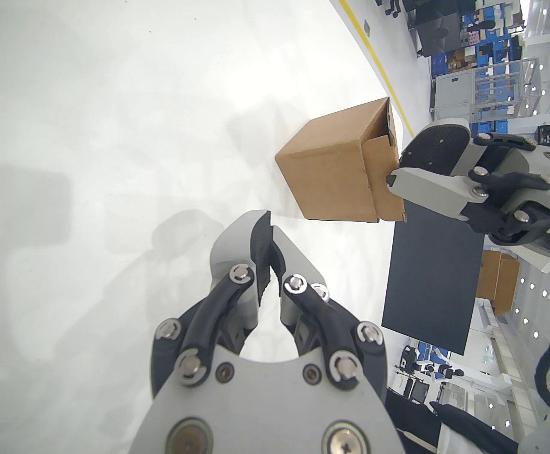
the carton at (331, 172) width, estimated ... 95 millimeters.
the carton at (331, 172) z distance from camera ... 168 millimeters.
